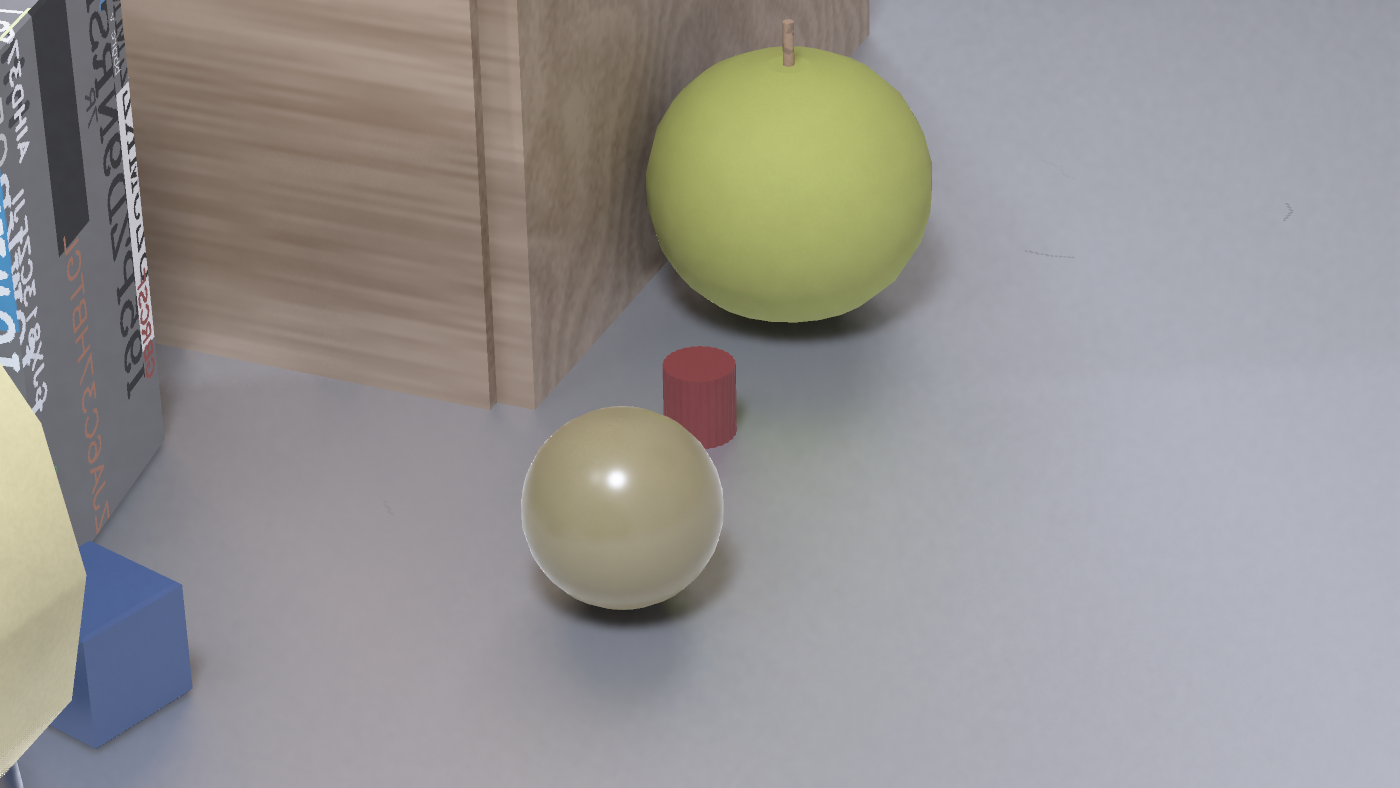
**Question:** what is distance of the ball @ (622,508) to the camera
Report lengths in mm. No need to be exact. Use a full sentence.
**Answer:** The estimated depth of the ball @ (622,508) from the camera is 729 millimeters.

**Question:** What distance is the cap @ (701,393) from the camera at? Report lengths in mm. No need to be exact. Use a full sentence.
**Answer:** The camera sees the cap @ (701,393) at a depth of 800 millimeters.

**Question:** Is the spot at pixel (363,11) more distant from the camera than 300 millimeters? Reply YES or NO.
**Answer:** YES.

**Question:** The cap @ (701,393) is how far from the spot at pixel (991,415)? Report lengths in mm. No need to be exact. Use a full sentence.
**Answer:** The spot at pixel (991,415) and the cap @ (701,393) are 64 millimeters apart.

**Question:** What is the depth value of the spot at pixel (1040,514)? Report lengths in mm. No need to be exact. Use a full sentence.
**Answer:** The picture puts the spot at pixel (1040,514) at a depth of 782 millimeters.

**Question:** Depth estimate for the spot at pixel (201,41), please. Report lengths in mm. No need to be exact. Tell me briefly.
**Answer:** The depth of the spot at pixel (201,41) is 806 millimeters.

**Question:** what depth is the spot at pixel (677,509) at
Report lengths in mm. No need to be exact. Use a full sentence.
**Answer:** The camera's distance to the spot at pixel (677,509) comes out to 732 millimeters.

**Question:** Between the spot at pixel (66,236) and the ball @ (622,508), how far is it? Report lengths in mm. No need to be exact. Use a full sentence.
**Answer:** The distance separating the ball @ (622,508) and the spot at pixel (66,236) is roughly 122 millimeters.

